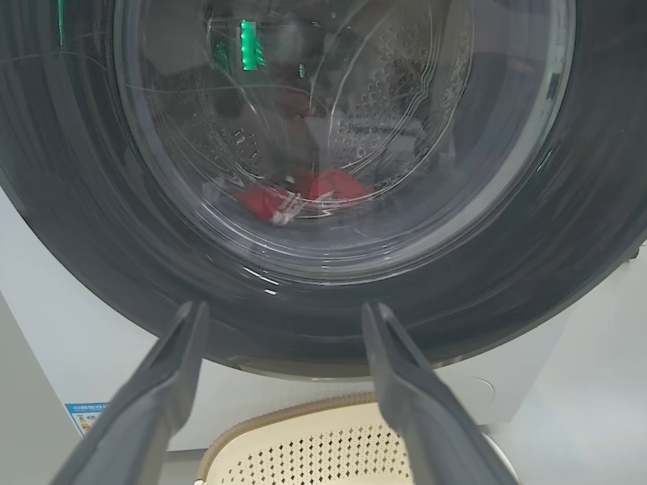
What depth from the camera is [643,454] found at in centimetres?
52.4

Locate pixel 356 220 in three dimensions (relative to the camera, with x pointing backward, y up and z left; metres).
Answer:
(-0.366, 0.019, -0.030)

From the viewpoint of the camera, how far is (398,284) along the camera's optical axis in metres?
0.32

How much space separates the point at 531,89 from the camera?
0.29 meters

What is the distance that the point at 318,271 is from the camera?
32.9 centimetres

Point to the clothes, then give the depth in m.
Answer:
[331, 186], 0.376 m

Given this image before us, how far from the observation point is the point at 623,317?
2.507ft

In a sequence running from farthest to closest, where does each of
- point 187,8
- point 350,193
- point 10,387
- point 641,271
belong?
point 641,271 > point 10,387 > point 350,193 > point 187,8

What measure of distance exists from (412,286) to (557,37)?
20.0 centimetres

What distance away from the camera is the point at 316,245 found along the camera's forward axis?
343mm

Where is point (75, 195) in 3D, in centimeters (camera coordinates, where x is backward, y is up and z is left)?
(-24.6, 3.1, 16.6)

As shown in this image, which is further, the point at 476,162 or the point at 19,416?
the point at 19,416

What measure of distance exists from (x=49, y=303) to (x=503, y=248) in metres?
0.38

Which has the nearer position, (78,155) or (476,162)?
(78,155)

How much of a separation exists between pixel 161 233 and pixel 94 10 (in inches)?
5.83

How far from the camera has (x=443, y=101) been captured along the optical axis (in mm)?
331

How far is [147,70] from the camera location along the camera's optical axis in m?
0.26

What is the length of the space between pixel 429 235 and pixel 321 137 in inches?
5.05
